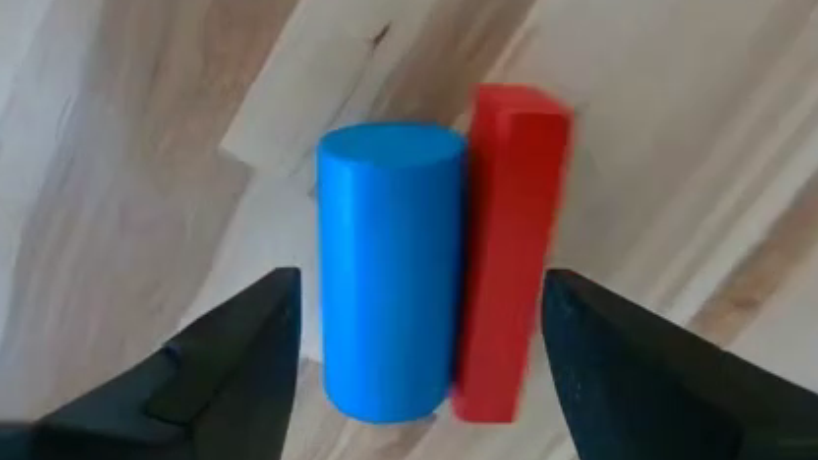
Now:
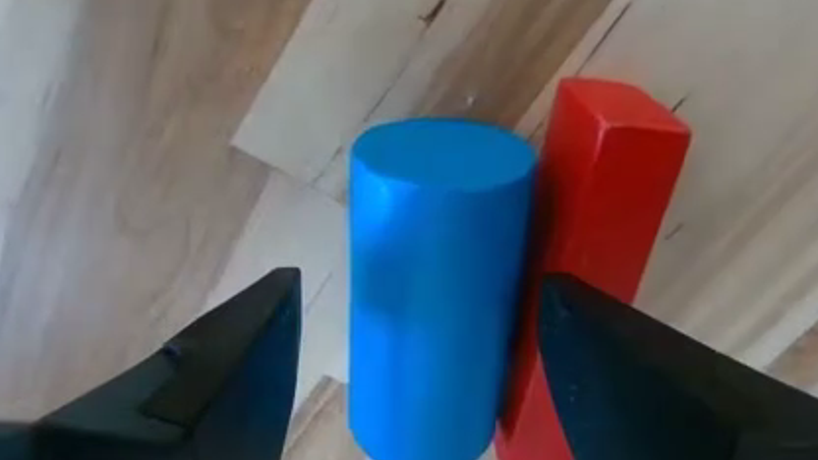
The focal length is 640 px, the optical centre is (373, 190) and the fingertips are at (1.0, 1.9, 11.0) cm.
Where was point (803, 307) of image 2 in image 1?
[704, 273]
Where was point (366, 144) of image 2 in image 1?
[330, 143]
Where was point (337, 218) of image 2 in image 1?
[309, 209]
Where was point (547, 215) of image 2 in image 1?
[475, 194]
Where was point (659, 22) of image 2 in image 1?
[559, 40]
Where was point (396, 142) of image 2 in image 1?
[355, 141]
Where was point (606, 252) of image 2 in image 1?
[520, 221]
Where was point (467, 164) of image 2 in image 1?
[410, 148]
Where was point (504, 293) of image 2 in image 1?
[449, 261]
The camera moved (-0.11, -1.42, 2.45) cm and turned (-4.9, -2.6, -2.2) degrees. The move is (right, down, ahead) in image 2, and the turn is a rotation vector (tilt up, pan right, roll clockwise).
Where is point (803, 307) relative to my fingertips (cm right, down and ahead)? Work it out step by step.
Match in image 1: (704, 273)
Lens distortion: small
Without the rotation = (704, 273) rotated by (4.9, 2.6, 2.2) degrees = (736, 233)
Disparity in y = 233 − 307 = -74 px
Pixels from centre = 233 − 190 = 43 px
Depth = (focal length × move down − pixels from centre × move ahead) / disparity = (640 × (-1.42) − 43 × 2.45) / (-74) = (-908.8 − 105.35) / (-74) = -1014.15 / (-74) = 13.7 cm
Right of the camera ≈ 9.4 cm
Down from the camera ≈ 2.5 cm
From the fingertips = (right, down, depth) − fingertips = (9.4, 2.5, 13.7) − (1.0, 1.9, 11.0) = (8.4, 0.6, 2.7) cm
Between the fingers? no
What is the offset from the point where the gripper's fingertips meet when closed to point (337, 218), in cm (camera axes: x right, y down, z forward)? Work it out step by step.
Match in image 1: (309, 209)
Lens distortion: small
Without the rotation = (309, 209) rotated by (4.9, 2.6, 2.2) degrees = (339, 152)
Disparity in y = 152 − 218 = -66 px
Pixels from centre = 152 − 190 = -38 px
Depth = (focal length × move down − pixels from centre × move ahead) / disparity = (640 × (-1.42) − (-38) × 2.45) / (-66) = (-908.8 − (-93.1)) / (-66) = -815.7 / (-66) = 12.4 cm
Right of the camera = (x − centre x) × depth / focal length = (337 − 373) × 12.4 / 640 = -0.7 cm
Down from the camera = (y − centre y) × depth / focal length = (218 − 190) × 12.4 / 640 = 0.5 cm
From the fingertips = (right, down, depth) − fingertips = (-0.7, 0.5, 12.4) − (1.0, 1.9, 11.0) = (-1.7, -1.4, 1.4) cm
Between the fingers? no
